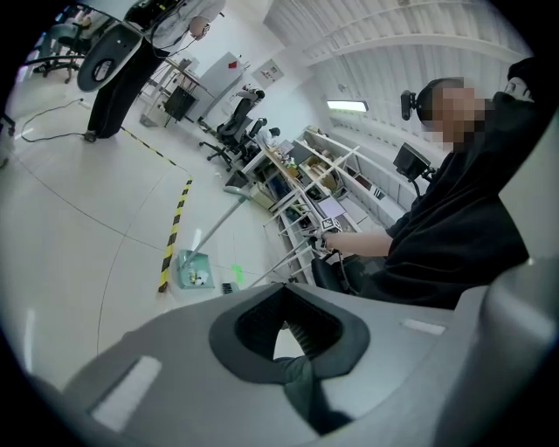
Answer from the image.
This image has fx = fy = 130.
The distance between the lens and the dustpan seen at (192, 269) is seventy-one centimetres.
The distance between the lens and point (286, 343) is eighty-six centimetres.
Looking through the camera, point (283, 106) is about two hundred sixty-eight centimetres away.
